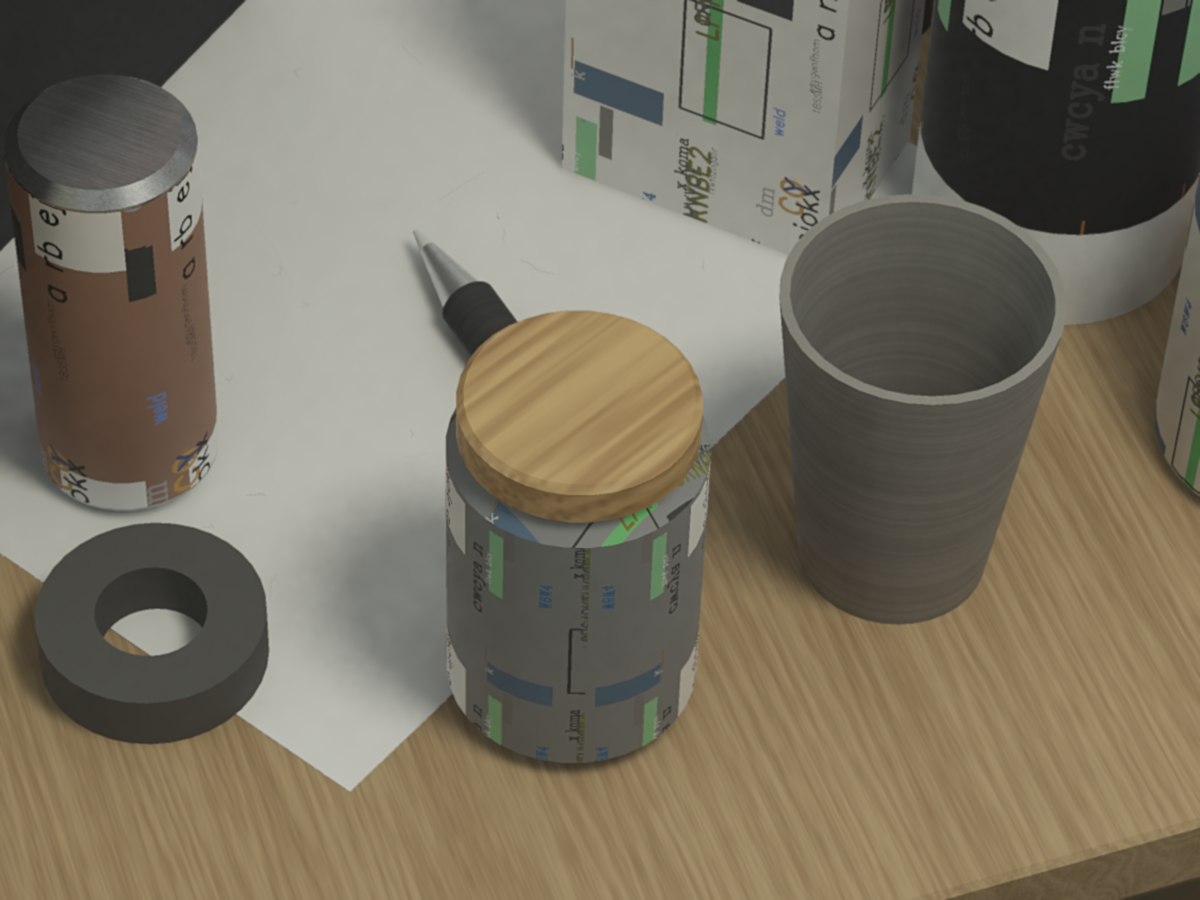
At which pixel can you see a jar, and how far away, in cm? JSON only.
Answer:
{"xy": [575, 535], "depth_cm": 108.0}

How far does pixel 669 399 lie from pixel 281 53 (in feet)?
1.005

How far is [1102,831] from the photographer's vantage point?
3.769ft

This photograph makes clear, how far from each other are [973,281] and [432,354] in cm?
18.3

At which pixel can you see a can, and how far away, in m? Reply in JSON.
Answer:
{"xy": [114, 289], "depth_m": 1.139}

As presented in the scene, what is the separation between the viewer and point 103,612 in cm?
117.8

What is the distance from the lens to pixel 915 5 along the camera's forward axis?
1270 mm

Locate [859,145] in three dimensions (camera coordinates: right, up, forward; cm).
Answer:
(8.0, 9.4, 127.1)

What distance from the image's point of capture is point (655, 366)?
109.6 cm

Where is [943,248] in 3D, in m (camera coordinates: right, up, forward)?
(0.097, 0.057, 1.165)

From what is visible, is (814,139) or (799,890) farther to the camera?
(814,139)

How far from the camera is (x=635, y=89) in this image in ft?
4.167

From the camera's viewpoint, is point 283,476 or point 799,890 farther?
point 283,476

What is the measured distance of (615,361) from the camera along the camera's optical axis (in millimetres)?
1097

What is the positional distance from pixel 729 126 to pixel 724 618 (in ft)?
0.531

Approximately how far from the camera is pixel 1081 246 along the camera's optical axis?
1.247 m

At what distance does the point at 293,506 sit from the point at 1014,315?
0.222 m

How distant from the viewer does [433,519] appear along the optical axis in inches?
47.89

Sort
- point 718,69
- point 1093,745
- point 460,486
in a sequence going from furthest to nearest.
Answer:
point 718,69 → point 1093,745 → point 460,486
